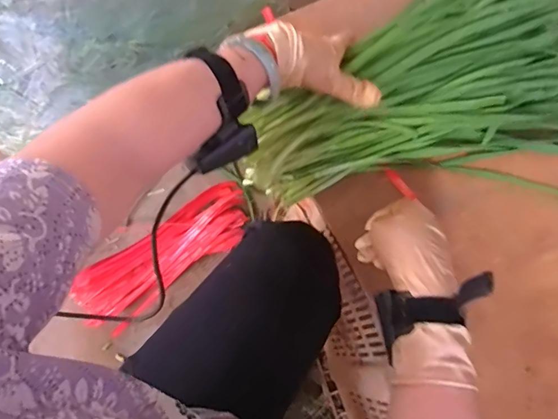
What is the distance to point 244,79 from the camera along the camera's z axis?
0.39 metres

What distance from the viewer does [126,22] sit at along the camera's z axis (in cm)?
67.4

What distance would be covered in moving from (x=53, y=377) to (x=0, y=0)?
59.1 centimetres

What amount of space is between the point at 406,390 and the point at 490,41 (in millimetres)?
404

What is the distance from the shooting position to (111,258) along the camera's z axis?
87.7 cm

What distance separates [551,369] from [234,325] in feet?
1.12

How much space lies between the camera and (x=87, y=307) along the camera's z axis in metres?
0.85

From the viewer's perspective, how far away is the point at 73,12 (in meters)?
0.63

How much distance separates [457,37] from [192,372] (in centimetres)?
47.8

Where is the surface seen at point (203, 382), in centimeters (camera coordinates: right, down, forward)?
(-8.4, 19.1, 49.2)

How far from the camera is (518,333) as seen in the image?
518 mm

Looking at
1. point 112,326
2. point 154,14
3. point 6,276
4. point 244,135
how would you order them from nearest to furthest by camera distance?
point 6,276 < point 244,135 < point 154,14 < point 112,326

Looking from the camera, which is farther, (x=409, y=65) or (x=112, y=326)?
(x=112, y=326)

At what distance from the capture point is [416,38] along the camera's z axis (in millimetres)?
501

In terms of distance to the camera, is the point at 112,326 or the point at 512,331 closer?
the point at 512,331

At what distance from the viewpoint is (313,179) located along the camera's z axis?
1.677 ft

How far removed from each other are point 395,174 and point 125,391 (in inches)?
15.60

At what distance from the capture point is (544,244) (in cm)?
53.7

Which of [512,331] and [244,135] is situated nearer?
[244,135]

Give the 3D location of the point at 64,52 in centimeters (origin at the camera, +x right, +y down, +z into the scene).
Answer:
(-33.5, -24.4, 67.5)

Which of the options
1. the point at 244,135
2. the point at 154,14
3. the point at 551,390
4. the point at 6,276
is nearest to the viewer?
the point at 6,276

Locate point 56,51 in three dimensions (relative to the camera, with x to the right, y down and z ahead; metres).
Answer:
(-0.344, -0.244, 0.671)

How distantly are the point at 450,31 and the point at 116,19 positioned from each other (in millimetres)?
468
